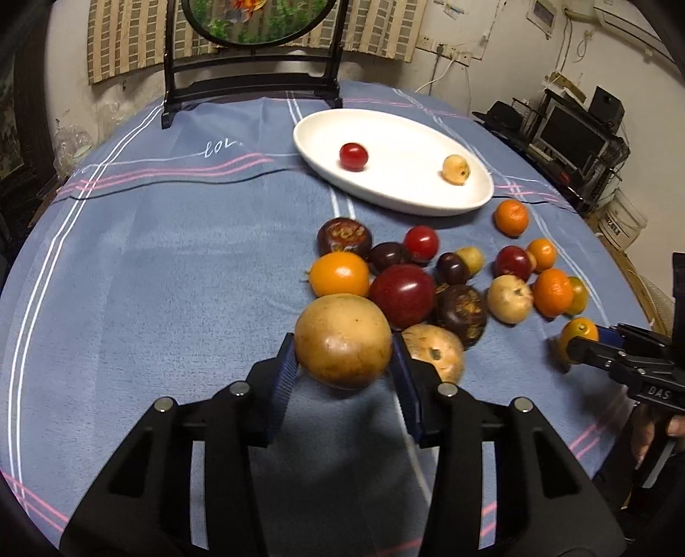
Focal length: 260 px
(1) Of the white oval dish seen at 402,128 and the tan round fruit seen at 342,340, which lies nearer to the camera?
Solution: the tan round fruit
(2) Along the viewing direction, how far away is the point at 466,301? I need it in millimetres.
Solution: 163 mm
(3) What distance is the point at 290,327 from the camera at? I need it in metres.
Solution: 0.158 m
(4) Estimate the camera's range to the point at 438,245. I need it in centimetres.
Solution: 20.5 cm
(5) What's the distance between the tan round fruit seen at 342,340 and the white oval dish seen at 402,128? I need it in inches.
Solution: 15.0 in
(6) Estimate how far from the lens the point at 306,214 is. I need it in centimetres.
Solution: 22.9 cm
